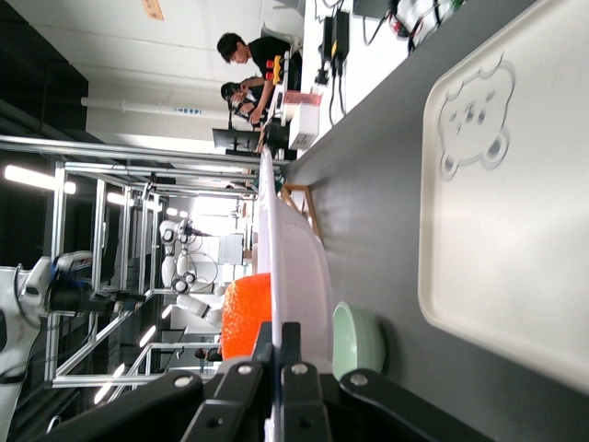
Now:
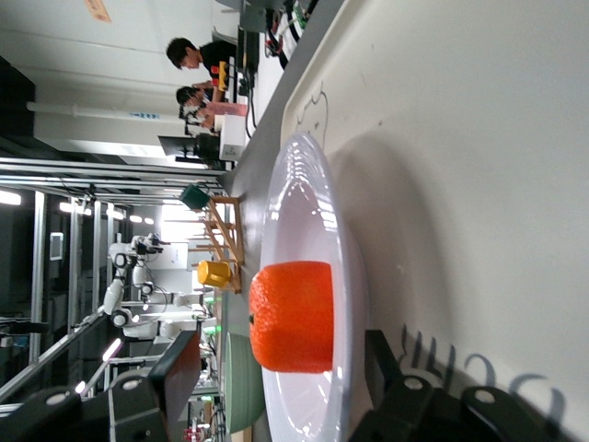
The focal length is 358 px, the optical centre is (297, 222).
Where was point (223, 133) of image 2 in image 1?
[296, 123]
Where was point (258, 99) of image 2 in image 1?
[345, 87]
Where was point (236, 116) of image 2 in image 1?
[311, 106]
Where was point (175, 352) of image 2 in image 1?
on the gripper
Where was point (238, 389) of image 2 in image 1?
[361, 353]
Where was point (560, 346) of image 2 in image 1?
out of view
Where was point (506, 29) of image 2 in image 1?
out of view
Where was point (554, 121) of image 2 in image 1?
out of view
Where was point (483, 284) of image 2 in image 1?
out of view
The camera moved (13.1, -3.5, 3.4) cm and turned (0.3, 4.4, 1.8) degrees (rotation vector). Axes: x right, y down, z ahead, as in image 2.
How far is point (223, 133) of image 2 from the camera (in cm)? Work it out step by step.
Same point in image 1: (296, 123)
Lens distortion: small
Corrected for the turn = (296, 123) rotated by (-0.3, -4.4, -1.8) degrees = (265, 125)
Shift in x = 265 − 223 = 42 px
Pixels from centre = 265 − 297 = -32 px
Depth = (focal length × move right − pixels from centre × move ahead) ÷ shift = (358 × 13.1 − (-32) × 3.4) ÷ 42 = (4689.8 − (-108.8)) ÷ 42 = 4798.6 ÷ 42 = 114.3 cm
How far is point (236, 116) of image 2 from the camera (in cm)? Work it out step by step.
Same point in image 1: (311, 106)
Lens distortion: small
Corrected for the turn = (311, 106) rotated by (-0.3, -4.4, -1.8) degrees = (280, 108)
Shift in x = 280 − 236 = 44 px
Pixels from centre = 280 − 297 = -17 px
Depth = (focal length × move right − pixels from centre × move ahead) ÷ shift = (358 × 13.1 − (-17) × 3.4) ÷ 44 = (4689.8 − (-57.8)) ÷ 44 = 4747.6 ÷ 44 = 107.9 cm
